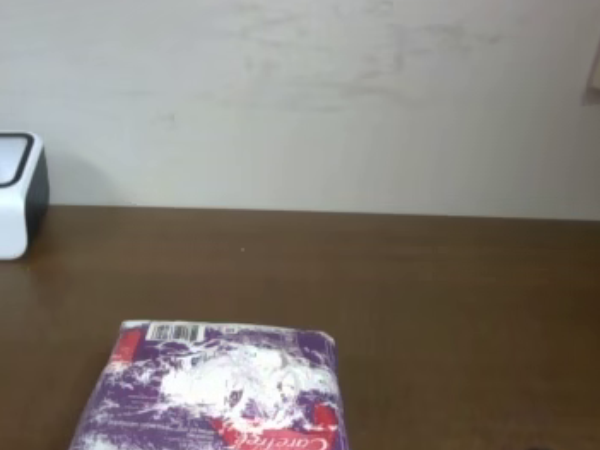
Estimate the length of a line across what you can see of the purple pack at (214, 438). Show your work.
True span ~ 12.3 cm
Endpoints: (78, 430), (347, 446)
Span in the image = sqrt((347 - 78)**2 + (446 - 430)**2) = 269 px
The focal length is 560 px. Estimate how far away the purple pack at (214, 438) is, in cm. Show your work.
Distance from the camera = focal length * true span / span in the image = 560 * 12.3 / 269 = 25.6 cm
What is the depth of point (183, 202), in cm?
63.5
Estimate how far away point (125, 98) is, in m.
0.578
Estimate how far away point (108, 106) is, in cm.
58.4
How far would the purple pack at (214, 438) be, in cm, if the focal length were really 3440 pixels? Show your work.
Distance from the camera = focal length * true span / span in the image = 3440 * 12.3 / 269 = 157.3 cm
